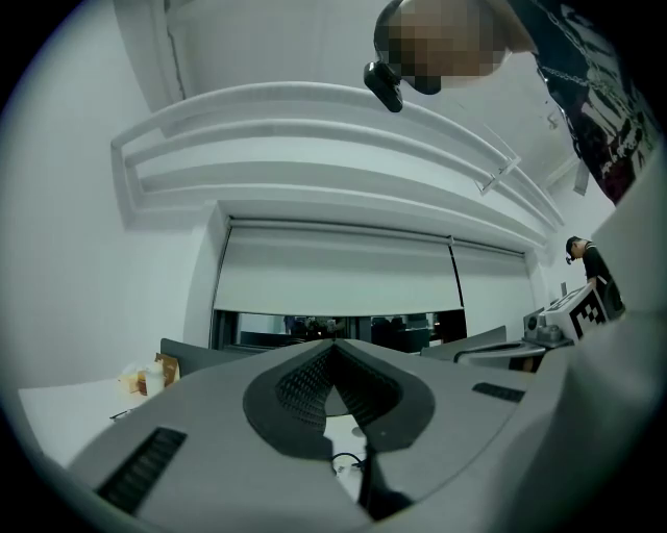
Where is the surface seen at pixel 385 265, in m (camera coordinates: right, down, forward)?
(0.356, 0.001, 1.036)

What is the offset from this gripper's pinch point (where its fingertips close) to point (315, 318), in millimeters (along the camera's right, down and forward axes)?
(-116, 275, 846)

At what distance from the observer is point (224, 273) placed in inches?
34.26

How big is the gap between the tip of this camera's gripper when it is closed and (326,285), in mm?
831

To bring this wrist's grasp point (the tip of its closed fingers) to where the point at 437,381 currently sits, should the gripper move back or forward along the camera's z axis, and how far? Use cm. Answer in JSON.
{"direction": "back", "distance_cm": 6.1}

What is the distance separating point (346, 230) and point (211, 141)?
1.011 m

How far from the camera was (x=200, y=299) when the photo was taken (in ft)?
2.283

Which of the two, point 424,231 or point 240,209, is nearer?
point 240,209

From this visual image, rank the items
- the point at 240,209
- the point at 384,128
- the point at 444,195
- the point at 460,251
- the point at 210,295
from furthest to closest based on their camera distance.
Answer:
1. the point at 460,251
2. the point at 444,195
3. the point at 240,209
4. the point at 210,295
5. the point at 384,128

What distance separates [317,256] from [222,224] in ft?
2.176

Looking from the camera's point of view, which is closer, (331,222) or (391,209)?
(391,209)

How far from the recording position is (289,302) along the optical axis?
875 millimetres

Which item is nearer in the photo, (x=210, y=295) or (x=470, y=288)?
(x=210, y=295)

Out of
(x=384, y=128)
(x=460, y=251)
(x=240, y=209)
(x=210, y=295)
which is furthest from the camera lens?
(x=460, y=251)

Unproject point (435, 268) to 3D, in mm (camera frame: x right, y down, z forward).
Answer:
(795, 17, 1095)

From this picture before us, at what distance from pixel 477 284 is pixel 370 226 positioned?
3.688 feet

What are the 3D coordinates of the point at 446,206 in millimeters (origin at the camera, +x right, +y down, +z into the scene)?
(932, -487, 1078)

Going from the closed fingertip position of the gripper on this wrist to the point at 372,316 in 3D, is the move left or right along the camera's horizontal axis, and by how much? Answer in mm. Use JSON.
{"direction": "right", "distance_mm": 243}

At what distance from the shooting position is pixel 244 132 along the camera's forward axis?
613mm

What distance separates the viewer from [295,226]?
39.97 inches

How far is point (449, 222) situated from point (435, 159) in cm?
49.0

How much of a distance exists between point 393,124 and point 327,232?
76.6 cm

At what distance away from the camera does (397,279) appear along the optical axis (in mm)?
1015

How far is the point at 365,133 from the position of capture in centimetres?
66.1

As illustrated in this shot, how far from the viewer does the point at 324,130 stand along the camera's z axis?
65.0cm

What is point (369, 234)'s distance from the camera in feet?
3.615

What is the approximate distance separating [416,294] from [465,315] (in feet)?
1.688
